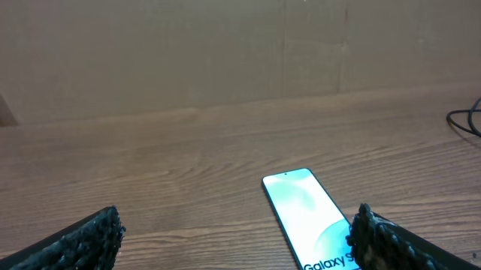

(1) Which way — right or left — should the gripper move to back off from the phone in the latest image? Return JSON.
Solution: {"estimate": "left"}
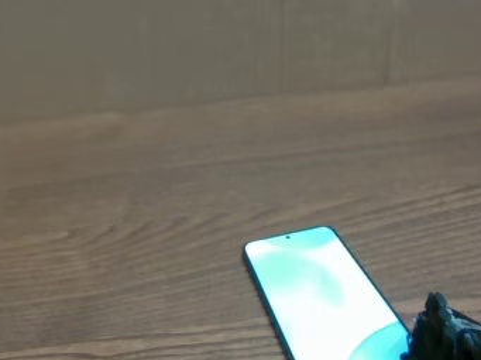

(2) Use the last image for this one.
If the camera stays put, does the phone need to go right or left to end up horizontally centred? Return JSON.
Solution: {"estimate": "left"}
